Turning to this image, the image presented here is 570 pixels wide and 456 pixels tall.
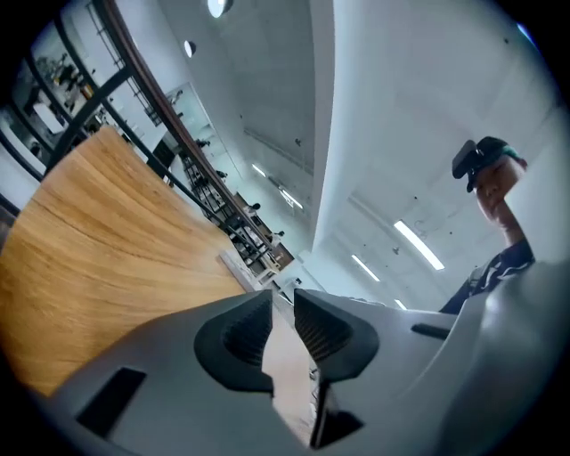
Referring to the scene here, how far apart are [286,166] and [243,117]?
2.97m

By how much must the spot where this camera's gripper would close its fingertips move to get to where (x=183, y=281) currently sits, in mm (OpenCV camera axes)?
(-258, 89, 170)

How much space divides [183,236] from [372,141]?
3.03 m

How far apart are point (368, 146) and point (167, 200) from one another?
9.675ft

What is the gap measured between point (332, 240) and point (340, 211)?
204.7cm

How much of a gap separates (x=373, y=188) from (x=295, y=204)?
3.34 meters

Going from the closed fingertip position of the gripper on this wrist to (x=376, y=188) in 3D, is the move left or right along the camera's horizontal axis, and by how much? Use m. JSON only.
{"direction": "right", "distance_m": 2.215}

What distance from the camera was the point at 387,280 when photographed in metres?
4.33

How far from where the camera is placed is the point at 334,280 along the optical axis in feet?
16.98

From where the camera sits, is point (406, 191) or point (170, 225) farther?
point (406, 191)

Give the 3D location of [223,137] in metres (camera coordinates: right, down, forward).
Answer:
(-2.714, -4.023, 5.247)

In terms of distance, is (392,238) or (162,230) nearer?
(162,230)

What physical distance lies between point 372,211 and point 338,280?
326.6cm

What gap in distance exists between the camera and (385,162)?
221.6 centimetres

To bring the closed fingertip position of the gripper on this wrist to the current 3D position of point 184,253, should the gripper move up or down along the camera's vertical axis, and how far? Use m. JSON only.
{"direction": "down", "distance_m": 0.035}

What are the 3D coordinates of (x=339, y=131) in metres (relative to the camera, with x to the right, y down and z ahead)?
(0.638, -1.066, 1.281)

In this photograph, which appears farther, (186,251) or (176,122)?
(176,122)

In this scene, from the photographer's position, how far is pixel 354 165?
2244 mm

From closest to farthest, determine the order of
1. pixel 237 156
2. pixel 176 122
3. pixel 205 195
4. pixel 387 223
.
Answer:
pixel 176 122
pixel 387 223
pixel 205 195
pixel 237 156

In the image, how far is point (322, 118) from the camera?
44.11 inches

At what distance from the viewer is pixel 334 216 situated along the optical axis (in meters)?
3.95

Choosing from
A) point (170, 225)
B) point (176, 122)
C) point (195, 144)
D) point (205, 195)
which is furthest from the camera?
point (205, 195)

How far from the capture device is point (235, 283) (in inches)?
22.38

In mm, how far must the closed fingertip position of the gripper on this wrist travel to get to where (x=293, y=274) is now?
5746

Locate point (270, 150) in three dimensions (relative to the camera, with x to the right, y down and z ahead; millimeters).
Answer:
(-533, -3041, 5082)

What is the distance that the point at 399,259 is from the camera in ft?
11.07

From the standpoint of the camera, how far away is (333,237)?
575.7 cm
